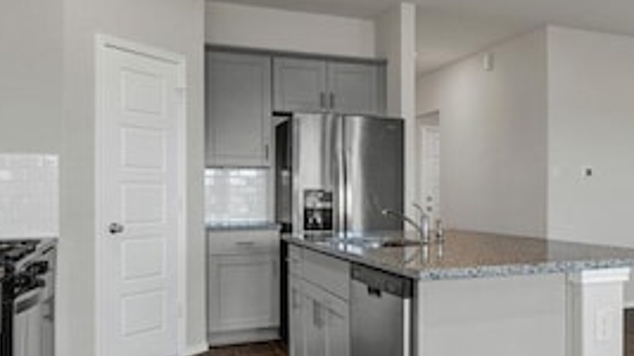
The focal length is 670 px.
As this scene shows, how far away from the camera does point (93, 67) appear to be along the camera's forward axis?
4.38 meters

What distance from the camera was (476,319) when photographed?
219 cm

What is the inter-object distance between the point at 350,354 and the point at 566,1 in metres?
3.77

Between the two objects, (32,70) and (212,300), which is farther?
(212,300)

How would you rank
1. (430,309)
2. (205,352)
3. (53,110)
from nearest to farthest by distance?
(430,309)
(53,110)
(205,352)

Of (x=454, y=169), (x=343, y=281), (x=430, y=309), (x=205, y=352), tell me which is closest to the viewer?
(x=430, y=309)

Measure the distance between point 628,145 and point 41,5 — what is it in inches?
195

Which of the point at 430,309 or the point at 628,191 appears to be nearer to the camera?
the point at 430,309

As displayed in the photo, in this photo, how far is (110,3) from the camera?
4519 mm

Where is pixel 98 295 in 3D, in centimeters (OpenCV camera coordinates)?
(-122, 70, 431)

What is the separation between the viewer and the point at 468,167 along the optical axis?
294 inches

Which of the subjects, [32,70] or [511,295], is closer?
[511,295]

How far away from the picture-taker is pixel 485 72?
7.21 m

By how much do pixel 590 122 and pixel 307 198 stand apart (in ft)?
9.45

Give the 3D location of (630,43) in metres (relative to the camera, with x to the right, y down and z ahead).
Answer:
(3.11, -1.36, 6.22)

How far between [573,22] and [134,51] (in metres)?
3.69

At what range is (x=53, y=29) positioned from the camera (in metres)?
4.27

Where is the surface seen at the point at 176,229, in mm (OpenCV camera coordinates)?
(-893, 357, 4897)

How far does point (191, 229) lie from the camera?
5.02m

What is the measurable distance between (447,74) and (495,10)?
2.52 m

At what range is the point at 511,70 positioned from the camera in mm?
6664

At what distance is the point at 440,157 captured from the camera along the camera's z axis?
8265 millimetres

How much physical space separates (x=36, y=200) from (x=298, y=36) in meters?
2.67
